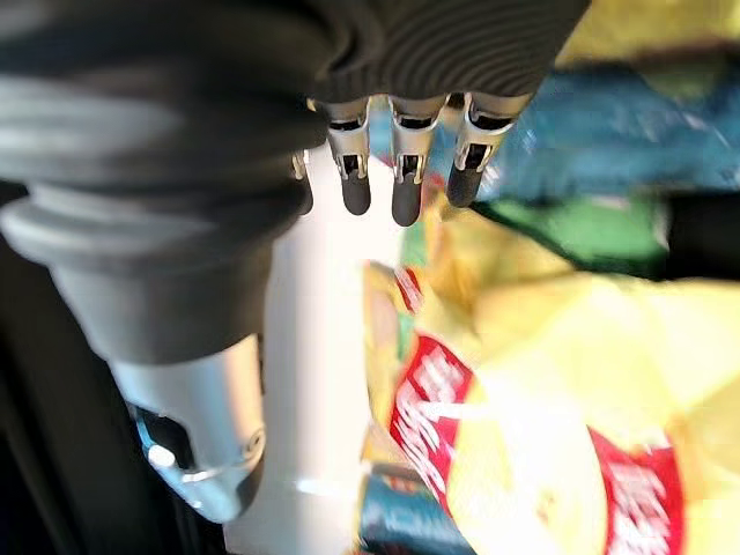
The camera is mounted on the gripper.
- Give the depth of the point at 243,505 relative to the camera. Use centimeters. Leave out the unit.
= 8
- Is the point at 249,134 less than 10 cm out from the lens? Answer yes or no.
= Yes.
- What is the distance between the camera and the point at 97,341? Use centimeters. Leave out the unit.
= 6
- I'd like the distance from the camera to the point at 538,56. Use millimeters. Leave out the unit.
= 64
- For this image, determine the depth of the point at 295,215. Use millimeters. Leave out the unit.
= 58
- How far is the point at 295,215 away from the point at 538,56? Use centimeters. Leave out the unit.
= 5
